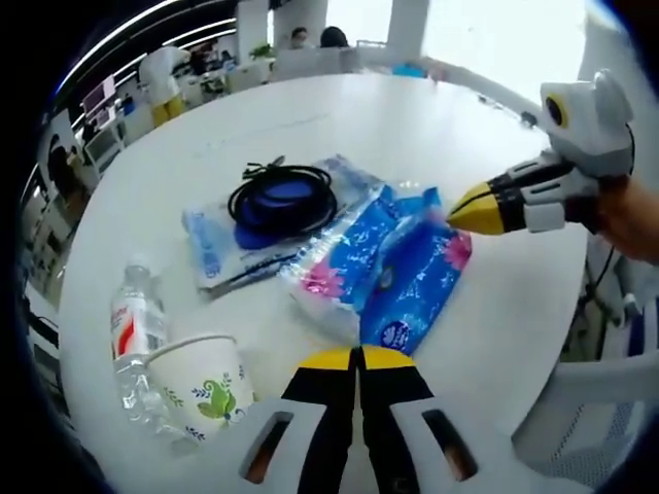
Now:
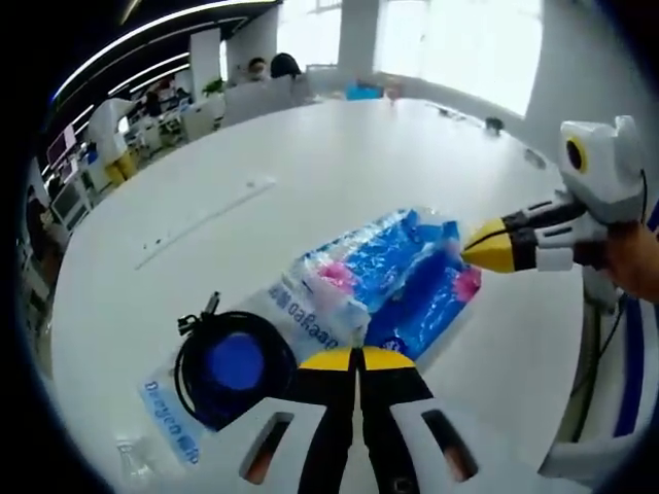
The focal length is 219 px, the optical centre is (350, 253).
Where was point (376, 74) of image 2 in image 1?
[423, 58]
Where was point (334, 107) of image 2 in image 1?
[377, 79]
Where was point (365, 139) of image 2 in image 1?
[406, 102]
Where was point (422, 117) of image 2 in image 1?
[461, 101]
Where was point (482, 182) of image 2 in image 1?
[503, 148]
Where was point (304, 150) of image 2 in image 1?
[354, 101]
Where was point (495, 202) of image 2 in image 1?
[512, 162]
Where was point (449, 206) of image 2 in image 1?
[470, 152]
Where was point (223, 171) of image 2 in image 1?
[283, 107]
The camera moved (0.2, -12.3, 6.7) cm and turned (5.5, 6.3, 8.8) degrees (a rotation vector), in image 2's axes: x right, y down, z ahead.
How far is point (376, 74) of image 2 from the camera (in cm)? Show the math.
In image 1: (423, 58)
Lens distortion: too large to triangulate
Depth by eye ≈ 193.0 cm
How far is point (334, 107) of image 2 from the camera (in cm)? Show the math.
In image 1: (377, 79)
Lens distortion: too large to triangulate
Depth by eye ≈ 82.0 cm
